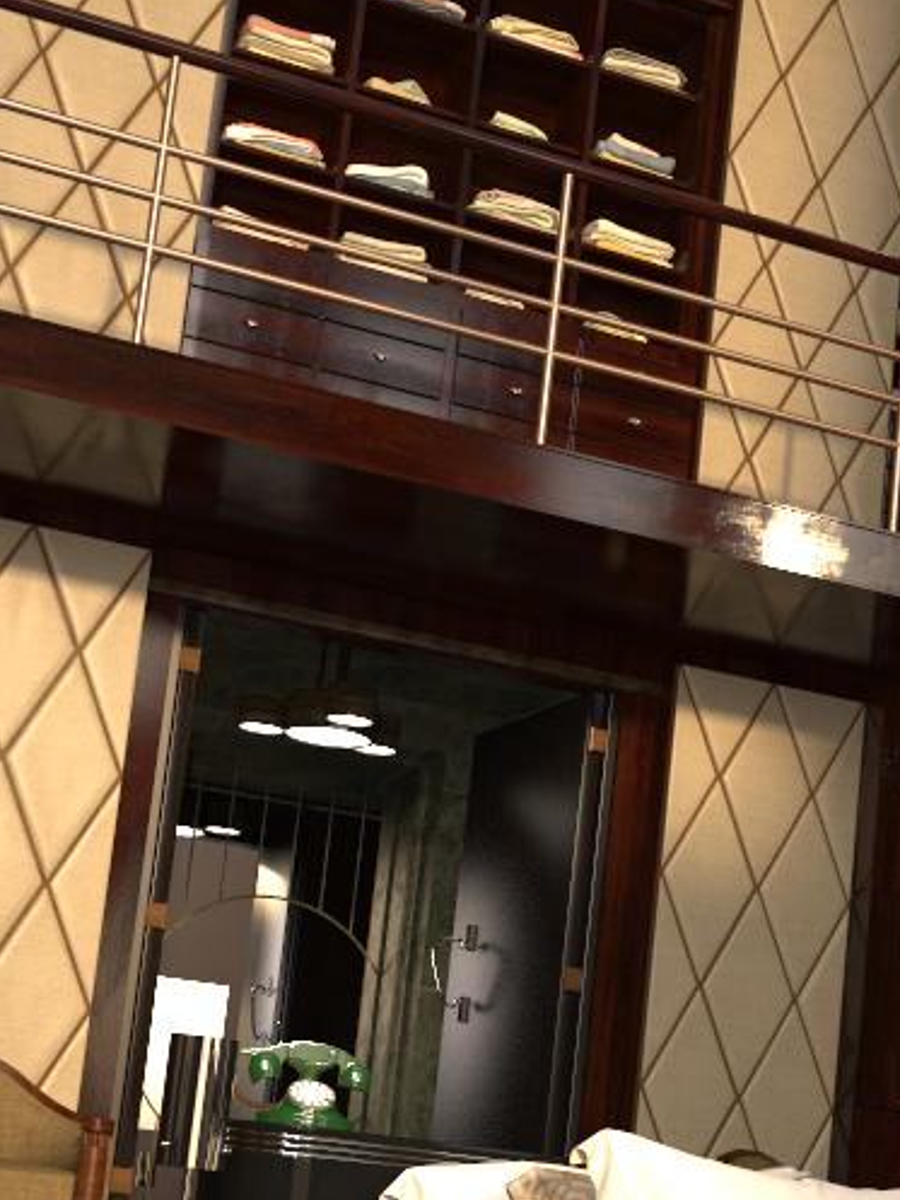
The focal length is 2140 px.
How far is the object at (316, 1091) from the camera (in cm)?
324.9
